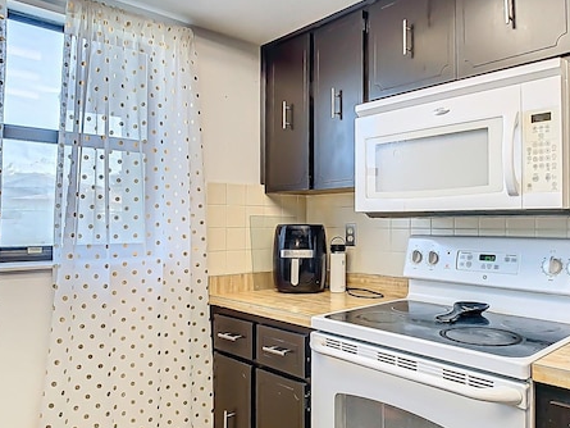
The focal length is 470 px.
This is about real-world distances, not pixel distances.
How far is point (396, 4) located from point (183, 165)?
3.60 ft

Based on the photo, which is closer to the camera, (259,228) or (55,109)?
(55,109)

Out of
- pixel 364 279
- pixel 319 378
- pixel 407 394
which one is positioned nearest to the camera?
pixel 407 394

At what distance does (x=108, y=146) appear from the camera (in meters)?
1.90

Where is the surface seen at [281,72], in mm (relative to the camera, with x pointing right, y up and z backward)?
(-13, 710, -2411)

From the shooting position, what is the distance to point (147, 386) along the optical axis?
6.37 feet

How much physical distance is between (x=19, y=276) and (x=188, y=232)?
647 millimetres

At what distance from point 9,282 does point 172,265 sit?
0.59 metres

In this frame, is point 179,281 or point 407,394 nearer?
point 407,394

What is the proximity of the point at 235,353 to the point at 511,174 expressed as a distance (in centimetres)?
132

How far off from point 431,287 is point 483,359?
789mm

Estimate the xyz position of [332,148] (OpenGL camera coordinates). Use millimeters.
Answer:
(218, 295, -2116)

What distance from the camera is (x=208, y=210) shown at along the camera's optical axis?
228 centimetres

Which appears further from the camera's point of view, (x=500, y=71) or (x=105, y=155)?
(x=105, y=155)

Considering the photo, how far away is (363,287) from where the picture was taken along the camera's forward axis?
2302 millimetres

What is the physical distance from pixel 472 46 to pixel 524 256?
76 centimetres

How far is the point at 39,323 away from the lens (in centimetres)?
178

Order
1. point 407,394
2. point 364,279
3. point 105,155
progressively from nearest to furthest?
point 407,394
point 105,155
point 364,279

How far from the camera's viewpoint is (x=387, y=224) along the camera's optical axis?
86.6 inches

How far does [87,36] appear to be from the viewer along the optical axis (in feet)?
6.21

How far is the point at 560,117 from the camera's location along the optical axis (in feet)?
4.21

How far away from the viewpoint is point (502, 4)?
152 centimetres

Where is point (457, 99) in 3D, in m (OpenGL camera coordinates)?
(0.58, 0.38, -1.53)
